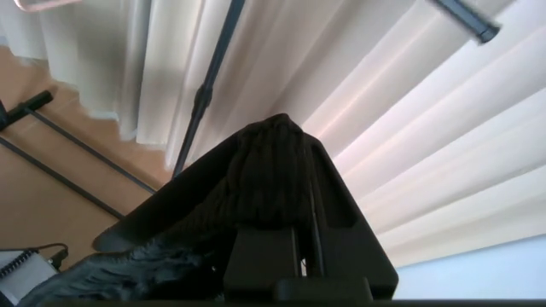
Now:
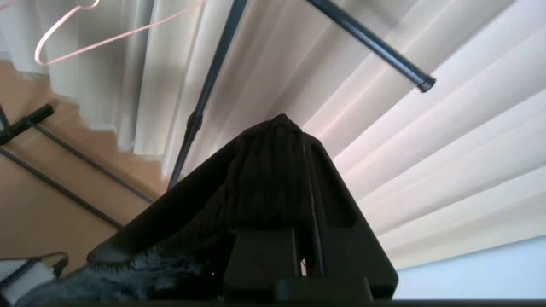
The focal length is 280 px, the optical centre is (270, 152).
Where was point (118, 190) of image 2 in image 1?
[119, 180]
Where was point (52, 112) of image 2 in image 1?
[51, 98]
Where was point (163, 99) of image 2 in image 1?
[167, 82]
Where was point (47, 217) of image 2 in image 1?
[45, 208]
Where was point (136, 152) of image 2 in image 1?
[138, 141]
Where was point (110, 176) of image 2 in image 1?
[111, 165]
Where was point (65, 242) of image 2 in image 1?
[64, 233]
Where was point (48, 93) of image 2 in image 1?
[46, 79]
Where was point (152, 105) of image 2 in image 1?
[156, 89]
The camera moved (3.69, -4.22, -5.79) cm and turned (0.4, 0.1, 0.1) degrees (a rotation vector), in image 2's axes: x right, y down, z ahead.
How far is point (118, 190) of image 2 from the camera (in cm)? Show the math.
Match in image 1: (119, 180)
Lens distortion: small
Corrected for the turn = (119, 180) rotated by (-0.4, -0.1, -0.1) degrees = (118, 182)
Parallax in y = 182 - 190 = -8 px, too small to triangulate
Depth by eye ≈ 127.5 cm
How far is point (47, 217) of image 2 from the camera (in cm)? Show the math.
Match in image 1: (45, 208)
Lens distortion: small
Corrected for the turn = (45, 208) rotated by (-0.4, -0.1, -0.1) degrees = (44, 211)
Parallax in y = 211 - 217 = -6 px, too small to triangulate
Depth by eye ≈ 110.8 cm
